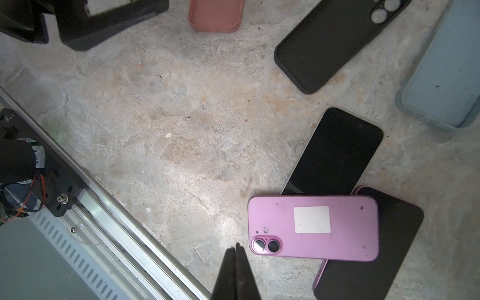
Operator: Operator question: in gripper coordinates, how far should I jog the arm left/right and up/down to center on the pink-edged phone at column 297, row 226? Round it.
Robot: right by 8 cm, then down by 7 cm
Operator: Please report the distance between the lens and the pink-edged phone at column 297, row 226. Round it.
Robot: 21 cm
